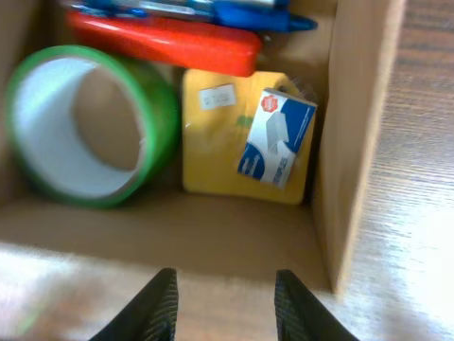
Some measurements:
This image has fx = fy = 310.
Question: If the image were rotated by four quarter turns, would the green tape roll at pixel x=66, y=170 sit on the left or right?
[A] left [B] right
Answer: A

Question: Pick false or true: in the wrist camera view, the gripper is to the left of the green tape roll at pixel x=66, y=170.
[A] true [B] false
Answer: B

